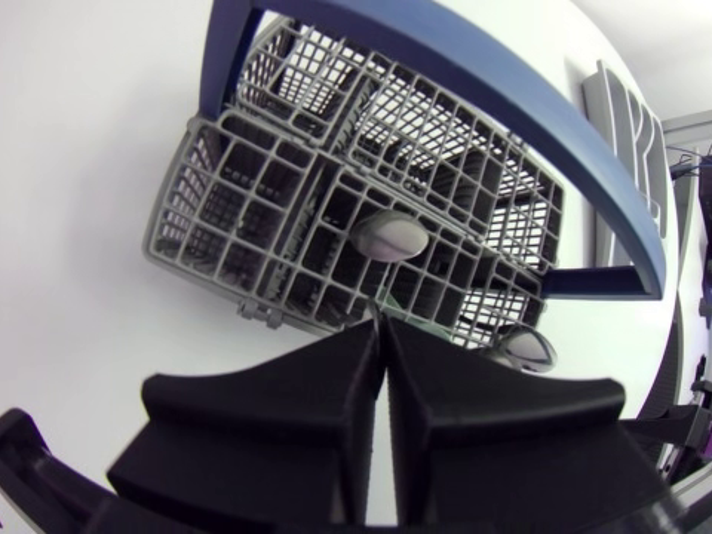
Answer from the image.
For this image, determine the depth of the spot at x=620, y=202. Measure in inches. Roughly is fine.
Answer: Around 3 inches
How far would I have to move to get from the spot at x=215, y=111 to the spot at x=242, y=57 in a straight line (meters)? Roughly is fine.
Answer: Around 0.03 meters
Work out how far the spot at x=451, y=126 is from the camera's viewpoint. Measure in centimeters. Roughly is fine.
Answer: Around 17 centimeters
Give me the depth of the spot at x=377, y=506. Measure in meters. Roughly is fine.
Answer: Around 0.29 meters
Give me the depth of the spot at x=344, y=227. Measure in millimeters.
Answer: Around 149 millimeters
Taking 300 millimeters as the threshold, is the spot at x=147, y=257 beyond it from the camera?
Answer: No
